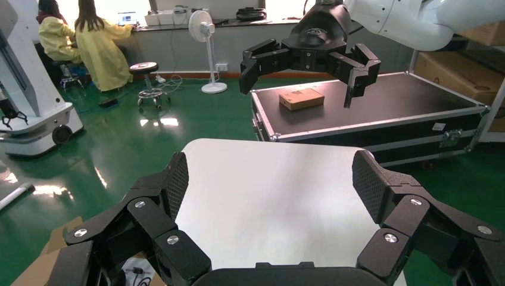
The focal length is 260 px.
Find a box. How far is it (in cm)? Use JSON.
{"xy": [299, 99], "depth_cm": 161.0}
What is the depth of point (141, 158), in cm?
208.4
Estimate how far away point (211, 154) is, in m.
0.805
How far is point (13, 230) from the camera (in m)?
1.479
